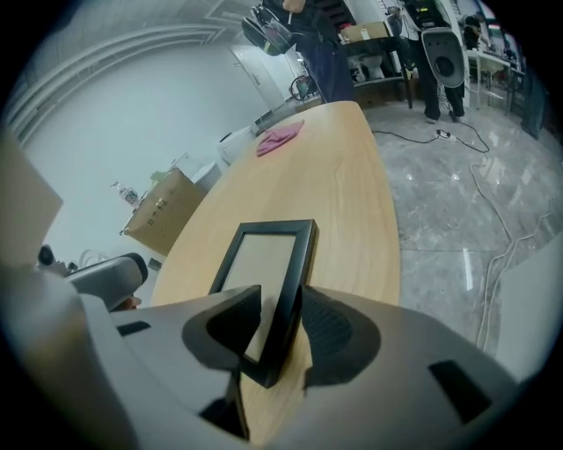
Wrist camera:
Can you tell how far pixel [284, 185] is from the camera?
8.3 in
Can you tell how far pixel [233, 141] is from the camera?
58.4 in
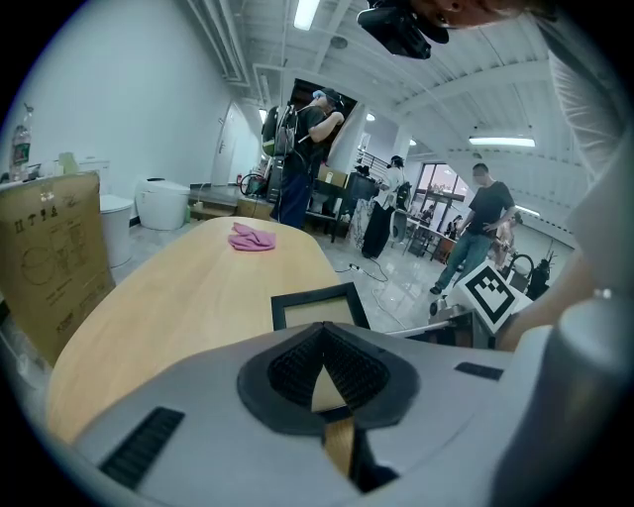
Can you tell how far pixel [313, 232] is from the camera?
101.3 in
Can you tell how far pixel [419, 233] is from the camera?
134.3 in
